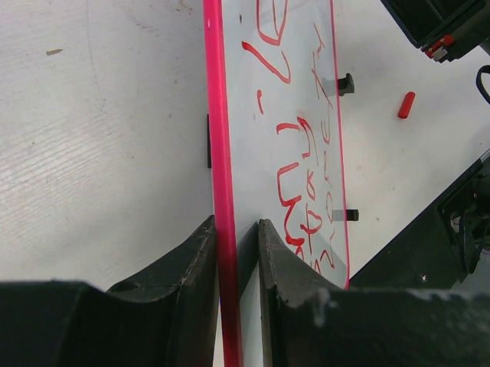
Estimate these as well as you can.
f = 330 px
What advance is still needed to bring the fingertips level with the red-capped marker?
~29.4 cm

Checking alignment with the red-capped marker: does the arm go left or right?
Right

